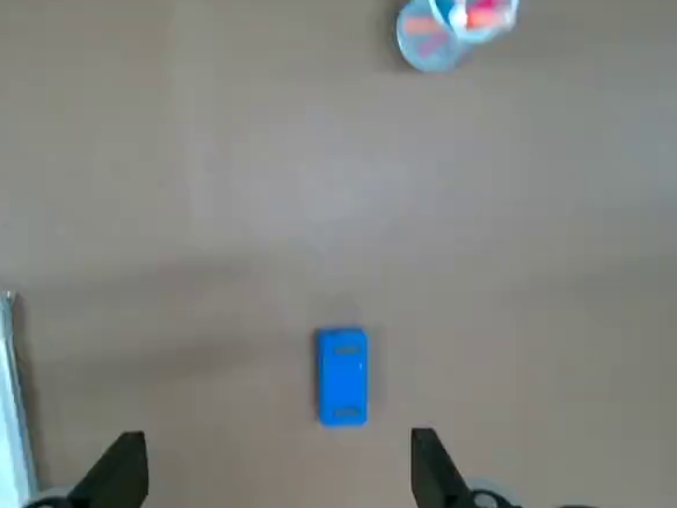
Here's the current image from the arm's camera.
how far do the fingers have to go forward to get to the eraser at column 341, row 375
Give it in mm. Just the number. 332
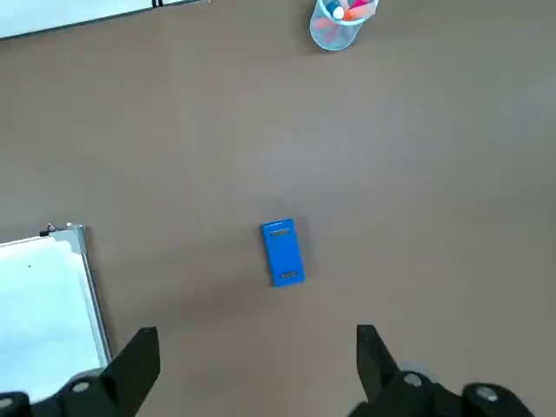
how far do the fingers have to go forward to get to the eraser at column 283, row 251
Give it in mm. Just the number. 396
